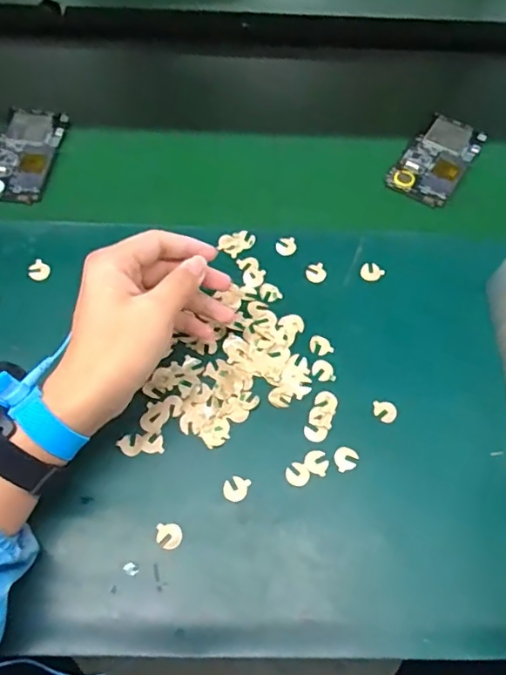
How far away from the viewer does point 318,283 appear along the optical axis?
1.614ft

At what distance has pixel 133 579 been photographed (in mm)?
370

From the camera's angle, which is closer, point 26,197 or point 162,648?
point 162,648

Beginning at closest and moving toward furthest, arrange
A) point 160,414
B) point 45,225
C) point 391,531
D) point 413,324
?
point 391,531 < point 160,414 < point 413,324 < point 45,225

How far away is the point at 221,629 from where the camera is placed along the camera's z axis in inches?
13.83

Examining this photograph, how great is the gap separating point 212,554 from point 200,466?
65 millimetres

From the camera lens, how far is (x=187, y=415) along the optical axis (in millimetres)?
427

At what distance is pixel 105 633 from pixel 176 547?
7.2 cm

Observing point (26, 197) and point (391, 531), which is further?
point (26, 197)

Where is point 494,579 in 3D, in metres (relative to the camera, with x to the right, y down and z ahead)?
(0.169, 0.170, 0.368)

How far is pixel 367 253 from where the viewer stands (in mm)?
511

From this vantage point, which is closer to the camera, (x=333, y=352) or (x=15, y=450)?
(x=15, y=450)

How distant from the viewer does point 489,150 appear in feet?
1.929

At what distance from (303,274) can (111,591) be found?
0.990 ft

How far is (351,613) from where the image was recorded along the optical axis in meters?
0.355

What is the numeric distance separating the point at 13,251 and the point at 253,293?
0.222 metres

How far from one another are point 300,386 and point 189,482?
0.117 meters

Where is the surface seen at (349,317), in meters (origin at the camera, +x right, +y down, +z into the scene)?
(0.084, -0.017, 0.475)

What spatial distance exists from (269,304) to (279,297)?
1.3cm

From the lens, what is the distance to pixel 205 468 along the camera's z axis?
1.332 ft

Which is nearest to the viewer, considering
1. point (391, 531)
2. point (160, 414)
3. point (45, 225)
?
point (391, 531)

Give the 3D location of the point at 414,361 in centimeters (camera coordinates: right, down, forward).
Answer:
(13.5, 2.1, 45.4)

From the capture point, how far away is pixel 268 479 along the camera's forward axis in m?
0.403
